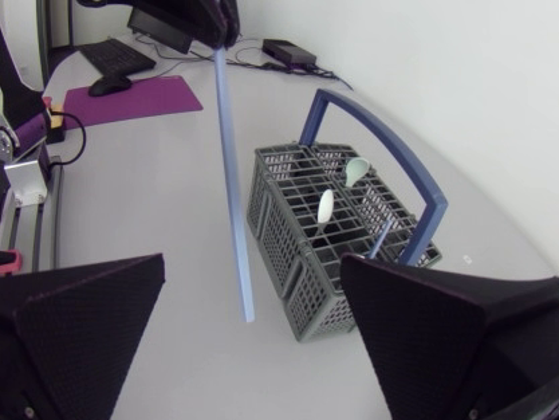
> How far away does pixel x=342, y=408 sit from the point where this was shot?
10.8 in.
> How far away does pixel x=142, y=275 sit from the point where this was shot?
3.4 in.
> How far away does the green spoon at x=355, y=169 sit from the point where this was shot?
12.9 in.
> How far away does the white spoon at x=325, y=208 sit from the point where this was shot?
11.5 in.
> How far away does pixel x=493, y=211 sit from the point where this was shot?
24.2 in.
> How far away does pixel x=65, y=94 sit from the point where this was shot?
25.2 in.
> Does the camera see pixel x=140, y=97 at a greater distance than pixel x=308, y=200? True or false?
True.
